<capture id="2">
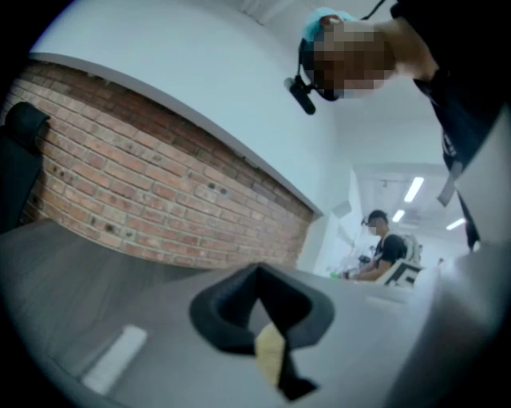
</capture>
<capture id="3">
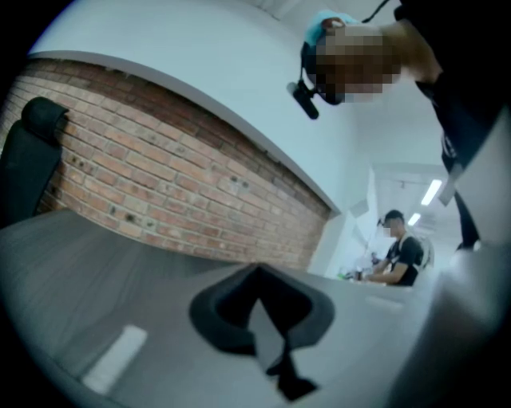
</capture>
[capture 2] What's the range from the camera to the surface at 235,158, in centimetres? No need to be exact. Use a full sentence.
In camera coordinates, the surface at 235,158 has a depth of 64 centimetres.
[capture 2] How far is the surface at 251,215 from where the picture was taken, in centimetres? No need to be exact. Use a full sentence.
The camera sees the surface at 251,215 at a depth of 74 centimetres.
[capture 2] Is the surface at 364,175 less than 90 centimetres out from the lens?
no
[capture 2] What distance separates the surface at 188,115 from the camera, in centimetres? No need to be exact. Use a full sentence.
The surface at 188,115 is at a depth of 39 centimetres.
